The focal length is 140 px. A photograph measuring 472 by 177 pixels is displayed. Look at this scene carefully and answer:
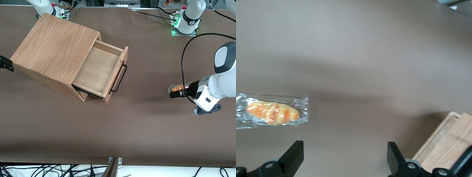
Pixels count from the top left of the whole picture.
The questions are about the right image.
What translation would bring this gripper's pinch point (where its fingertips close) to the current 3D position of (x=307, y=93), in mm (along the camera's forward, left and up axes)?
(275, 135, 42)

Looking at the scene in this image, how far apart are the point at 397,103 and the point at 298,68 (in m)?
0.358

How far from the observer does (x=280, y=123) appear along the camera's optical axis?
420 millimetres

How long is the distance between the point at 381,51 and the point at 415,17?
151 millimetres

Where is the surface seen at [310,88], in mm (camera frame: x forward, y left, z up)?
(436, 135, 6)

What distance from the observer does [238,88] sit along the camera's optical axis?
0.387 m

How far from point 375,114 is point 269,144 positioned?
366 mm

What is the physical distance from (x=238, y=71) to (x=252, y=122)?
15.2 centimetres

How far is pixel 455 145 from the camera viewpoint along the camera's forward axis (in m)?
0.520

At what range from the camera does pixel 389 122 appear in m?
0.547

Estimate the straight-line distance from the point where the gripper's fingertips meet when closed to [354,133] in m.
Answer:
0.379

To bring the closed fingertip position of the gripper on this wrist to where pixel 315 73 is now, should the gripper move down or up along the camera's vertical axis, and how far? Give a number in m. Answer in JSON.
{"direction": "up", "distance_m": 0.102}

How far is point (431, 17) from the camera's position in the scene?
463 mm

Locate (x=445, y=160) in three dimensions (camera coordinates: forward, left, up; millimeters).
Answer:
(522, -332, -256)

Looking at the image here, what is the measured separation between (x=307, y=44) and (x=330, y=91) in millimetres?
152

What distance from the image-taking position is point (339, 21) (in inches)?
15.80

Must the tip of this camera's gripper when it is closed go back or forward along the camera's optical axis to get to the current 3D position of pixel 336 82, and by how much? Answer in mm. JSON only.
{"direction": "forward", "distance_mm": 288}

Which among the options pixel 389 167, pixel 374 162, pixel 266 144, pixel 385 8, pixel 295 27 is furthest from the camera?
pixel 374 162

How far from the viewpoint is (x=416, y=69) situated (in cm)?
50.7

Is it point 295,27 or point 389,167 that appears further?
point 295,27

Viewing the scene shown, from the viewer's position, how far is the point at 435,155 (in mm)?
558

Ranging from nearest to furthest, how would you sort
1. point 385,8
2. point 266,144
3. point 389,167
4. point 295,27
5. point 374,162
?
1. point 389,167
2. point 295,27
3. point 385,8
4. point 266,144
5. point 374,162

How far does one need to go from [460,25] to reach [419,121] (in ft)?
1.249

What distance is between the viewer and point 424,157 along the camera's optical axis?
589 millimetres

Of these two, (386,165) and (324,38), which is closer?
(324,38)

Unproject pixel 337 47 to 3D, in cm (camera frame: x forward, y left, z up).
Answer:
(42.0, 5.0, 12.6)

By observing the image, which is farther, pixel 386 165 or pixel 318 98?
pixel 386 165
